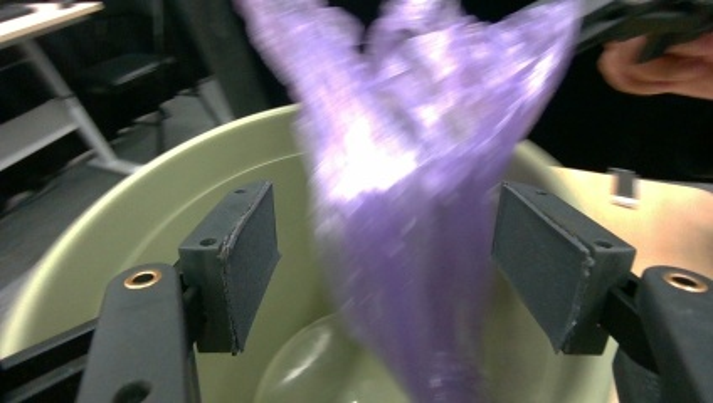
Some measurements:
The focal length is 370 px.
distance from camera to the spot at column 2, row 150:
4.9 ft
estimated 3D distance, the spot at column 111, row 44 to the spot at column 2, row 150:
2.4 ft
camera range to the spot at column 118, row 116:
6.3 ft
depth of the spot at column 111, row 44:
6.1 ft
the spot at column 685, row 251 z-depth:
1.1 ft
depth reading for the spot at column 36, row 286:
0.5 ft
the spot at column 350, row 385 z-depth:
0.9 ft
viewer distance to the spot at column 12, row 141:
5.0 ft
